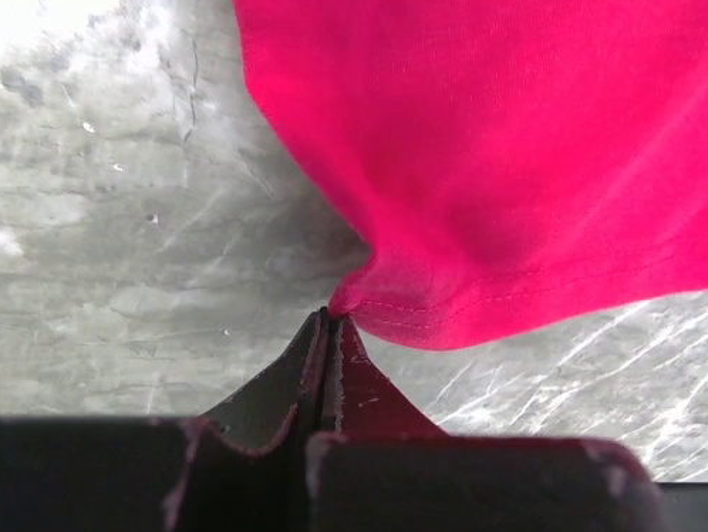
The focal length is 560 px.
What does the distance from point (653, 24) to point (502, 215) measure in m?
0.055

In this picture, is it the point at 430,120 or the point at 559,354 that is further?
the point at 559,354

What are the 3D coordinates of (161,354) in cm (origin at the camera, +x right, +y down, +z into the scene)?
(-5.8, 2.7, 16.7)

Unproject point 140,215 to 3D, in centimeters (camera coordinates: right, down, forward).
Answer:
(-5.2, -1.2, 13.5)

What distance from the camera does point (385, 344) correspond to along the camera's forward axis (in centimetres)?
18.4

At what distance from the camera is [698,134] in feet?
0.485

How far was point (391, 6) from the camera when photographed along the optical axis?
0.371 feet

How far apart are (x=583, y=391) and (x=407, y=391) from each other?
7.8 cm

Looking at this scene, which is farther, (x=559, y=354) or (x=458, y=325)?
(x=559, y=354)

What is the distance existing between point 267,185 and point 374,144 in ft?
0.092

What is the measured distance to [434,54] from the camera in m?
0.120

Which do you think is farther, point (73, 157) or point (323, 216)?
point (323, 216)

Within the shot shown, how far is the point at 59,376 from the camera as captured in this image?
16.4cm

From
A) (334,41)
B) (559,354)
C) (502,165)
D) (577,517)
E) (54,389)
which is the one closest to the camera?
(577,517)

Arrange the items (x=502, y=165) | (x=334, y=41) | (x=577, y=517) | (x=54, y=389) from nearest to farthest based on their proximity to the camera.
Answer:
(x=577, y=517)
(x=334, y=41)
(x=502, y=165)
(x=54, y=389)

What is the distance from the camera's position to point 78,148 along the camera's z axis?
0.122 meters

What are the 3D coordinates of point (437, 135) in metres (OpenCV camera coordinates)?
(0.020, -0.031, 0.132)

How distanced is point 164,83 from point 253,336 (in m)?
0.081

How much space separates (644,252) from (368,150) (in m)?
0.099

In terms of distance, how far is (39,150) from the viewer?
12.0 centimetres

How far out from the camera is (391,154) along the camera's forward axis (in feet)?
0.440

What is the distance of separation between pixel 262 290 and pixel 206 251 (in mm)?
21

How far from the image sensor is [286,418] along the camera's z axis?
7.9 centimetres
